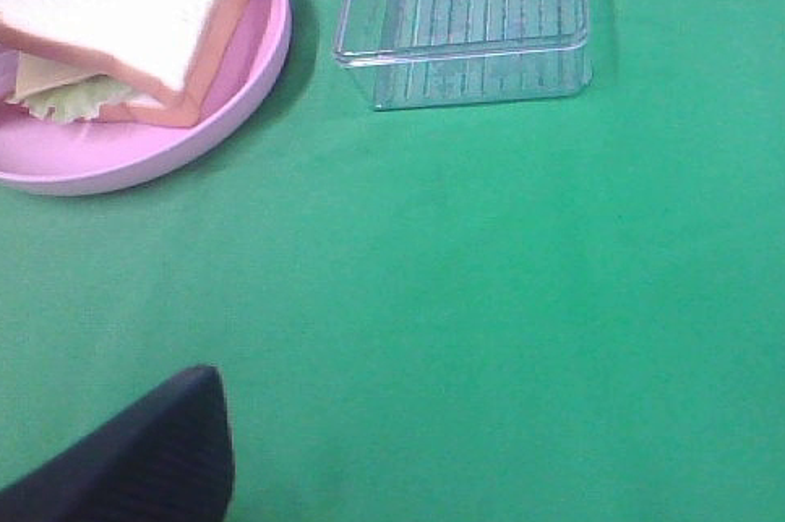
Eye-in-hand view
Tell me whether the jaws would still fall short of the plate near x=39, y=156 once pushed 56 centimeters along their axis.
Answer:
nope
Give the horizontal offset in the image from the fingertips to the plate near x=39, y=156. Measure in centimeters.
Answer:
24.9 centimeters left
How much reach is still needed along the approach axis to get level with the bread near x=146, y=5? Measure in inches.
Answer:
13.8 inches
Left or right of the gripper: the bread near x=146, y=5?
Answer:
left
